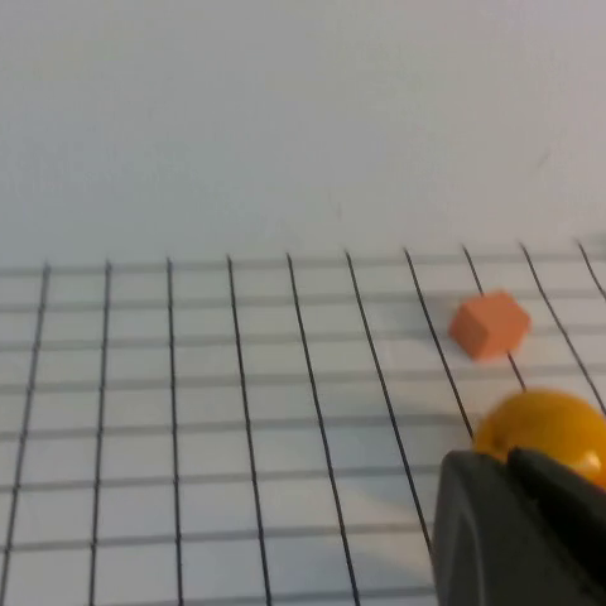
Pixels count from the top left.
Edge to edge, the orange cube spans 2.1 inches.
The depth of the orange cube is 22.2 inches.
